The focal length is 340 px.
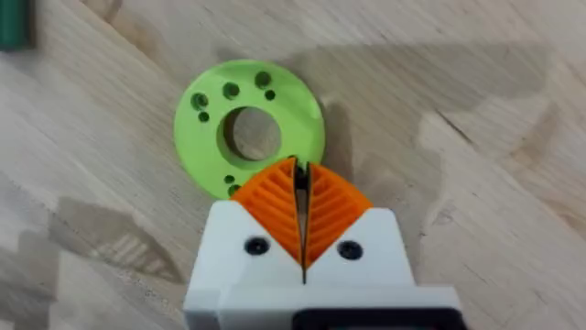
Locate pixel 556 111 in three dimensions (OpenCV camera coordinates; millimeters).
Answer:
(155, -29, 200)

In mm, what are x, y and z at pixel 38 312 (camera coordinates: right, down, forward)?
(-206, 121, 267)

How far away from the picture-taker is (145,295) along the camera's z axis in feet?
0.836

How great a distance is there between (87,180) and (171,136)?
0.237 feet

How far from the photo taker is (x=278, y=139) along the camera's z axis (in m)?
0.215

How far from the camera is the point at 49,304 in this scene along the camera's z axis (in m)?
0.265

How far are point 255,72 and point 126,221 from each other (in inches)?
5.66

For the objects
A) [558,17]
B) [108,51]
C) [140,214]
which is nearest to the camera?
[558,17]

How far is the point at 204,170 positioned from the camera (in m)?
0.209

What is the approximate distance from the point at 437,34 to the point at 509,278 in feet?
0.540

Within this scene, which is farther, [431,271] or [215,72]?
[431,271]

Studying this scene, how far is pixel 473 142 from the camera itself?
0.207 metres

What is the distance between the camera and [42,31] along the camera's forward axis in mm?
219

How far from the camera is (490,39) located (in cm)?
19.6

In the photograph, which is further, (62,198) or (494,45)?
(62,198)

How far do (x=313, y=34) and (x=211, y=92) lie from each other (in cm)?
7.1

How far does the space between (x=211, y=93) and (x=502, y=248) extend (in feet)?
0.685

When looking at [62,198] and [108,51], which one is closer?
[108,51]

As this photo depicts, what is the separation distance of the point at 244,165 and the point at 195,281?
0.333 feet

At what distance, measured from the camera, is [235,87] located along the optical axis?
0.203 meters

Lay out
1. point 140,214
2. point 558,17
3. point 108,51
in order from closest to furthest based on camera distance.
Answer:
point 558,17 → point 108,51 → point 140,214

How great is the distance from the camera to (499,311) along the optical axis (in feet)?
0.741

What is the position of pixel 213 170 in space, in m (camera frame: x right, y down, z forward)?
(-0.052, 0.007, 0.208)
